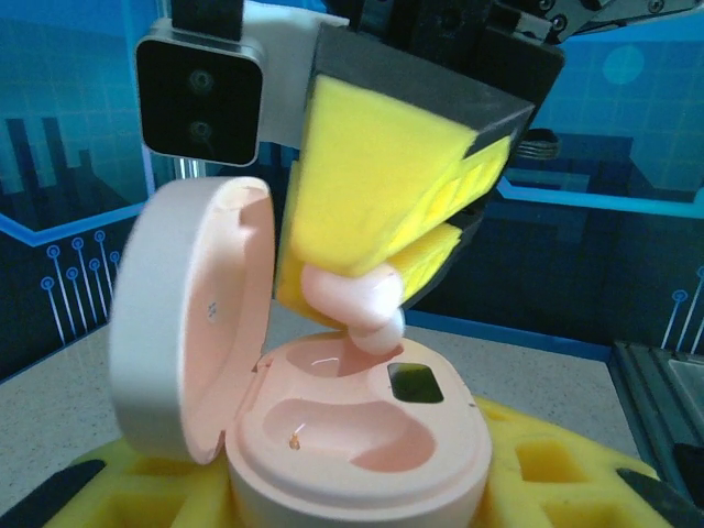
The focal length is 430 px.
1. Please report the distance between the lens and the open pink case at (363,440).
About 2.5 inches.
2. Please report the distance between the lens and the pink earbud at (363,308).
About 3.2 inches.
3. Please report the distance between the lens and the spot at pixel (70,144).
About 22.5 inches.
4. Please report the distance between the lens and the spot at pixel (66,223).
About 22.9 inches.
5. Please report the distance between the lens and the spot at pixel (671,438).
About 17.7 inches.
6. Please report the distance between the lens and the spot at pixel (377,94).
About 3.2 inches.
